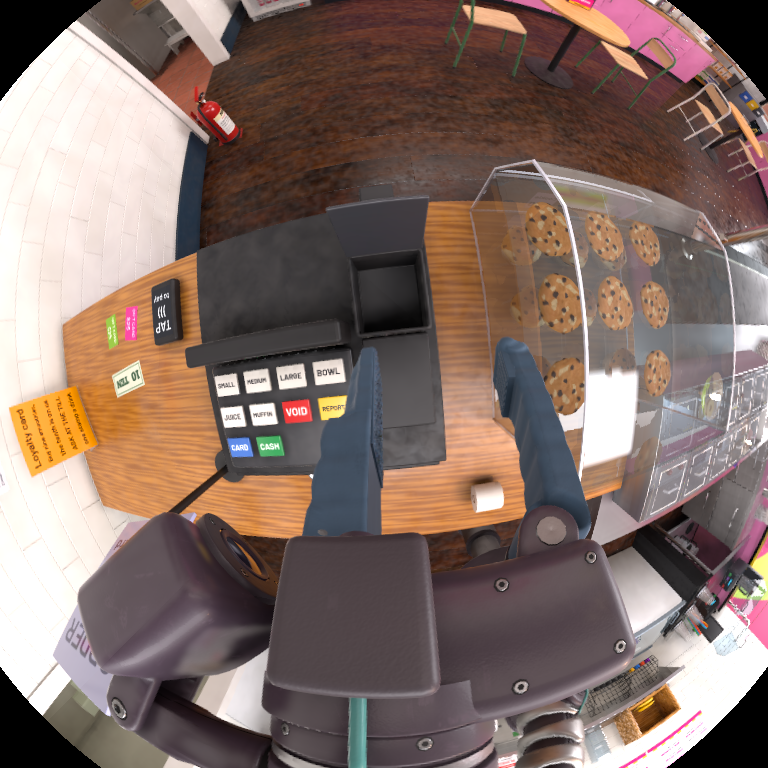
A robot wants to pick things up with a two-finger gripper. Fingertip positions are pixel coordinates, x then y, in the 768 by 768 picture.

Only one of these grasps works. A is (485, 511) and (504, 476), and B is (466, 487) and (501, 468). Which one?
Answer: A

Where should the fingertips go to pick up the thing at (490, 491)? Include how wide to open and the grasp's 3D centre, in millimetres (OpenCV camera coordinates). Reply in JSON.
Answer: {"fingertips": [[468, 501], [503, 485]], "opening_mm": 77, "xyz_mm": [203, 219, 520]}

